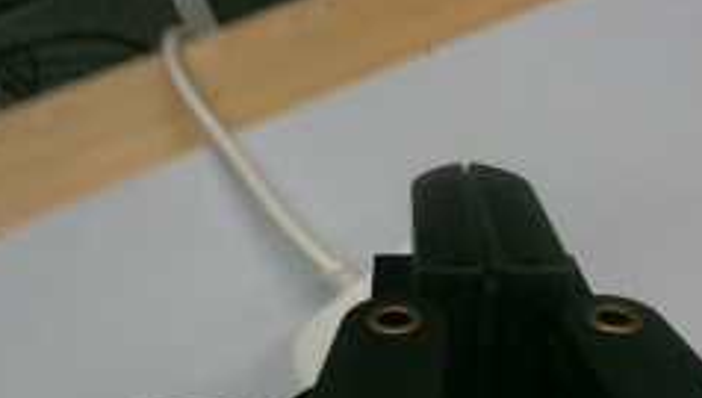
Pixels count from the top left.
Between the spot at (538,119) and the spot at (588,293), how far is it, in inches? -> 7.8 in
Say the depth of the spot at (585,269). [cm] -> 22.5 cm
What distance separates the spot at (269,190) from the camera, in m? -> 0.257 m
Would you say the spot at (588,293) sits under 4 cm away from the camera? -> no
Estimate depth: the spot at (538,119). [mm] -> 274 mm
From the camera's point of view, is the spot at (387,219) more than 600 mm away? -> no
